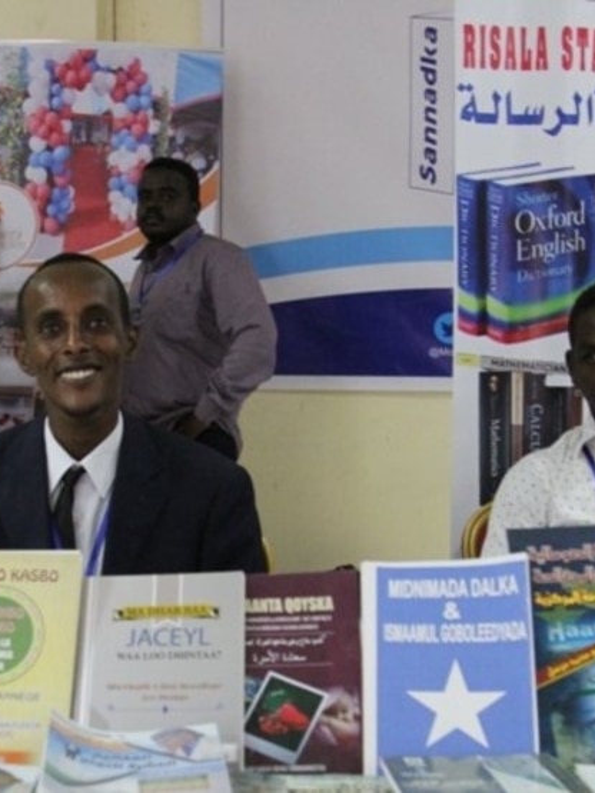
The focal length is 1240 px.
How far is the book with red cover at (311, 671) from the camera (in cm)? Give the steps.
Opposite edges: (306, 572), (306, 771)
True size ~ 23.0 cm
Size in pixels = 771 - 572 = 199 px
Depth = focal length * true size / size in pixels = 1240 * 23.0 / 199 = 143.3 cm
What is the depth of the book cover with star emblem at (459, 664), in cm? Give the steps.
Opposite edges: (448, 560), (448, 756)
True size ~ 22.3 cm
Size in pixels = 756 - 560 = 196 px
Depth = focal length * true size / size in pixels = 1240 * 22.3 / 196 = 141.1 cm
